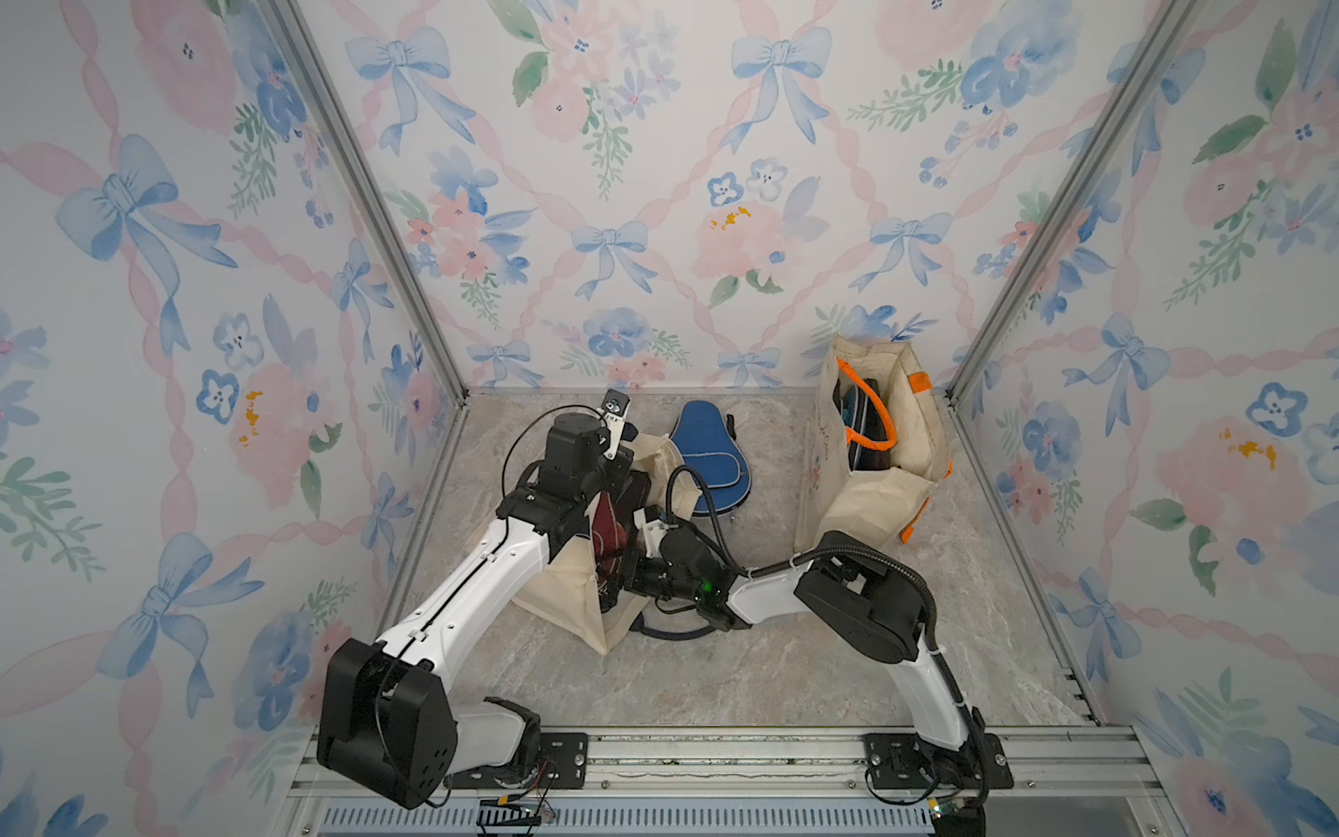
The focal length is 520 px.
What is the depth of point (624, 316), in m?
1.11
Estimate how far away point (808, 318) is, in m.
1.11
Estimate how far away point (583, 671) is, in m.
0.84
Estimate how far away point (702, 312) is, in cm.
110.4
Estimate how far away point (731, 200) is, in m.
0.93
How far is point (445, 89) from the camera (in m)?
0.79
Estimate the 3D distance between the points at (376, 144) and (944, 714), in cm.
115.9
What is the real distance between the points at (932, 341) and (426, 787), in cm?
116.5
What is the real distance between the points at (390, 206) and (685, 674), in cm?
94.8
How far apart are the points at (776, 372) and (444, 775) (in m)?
1.00
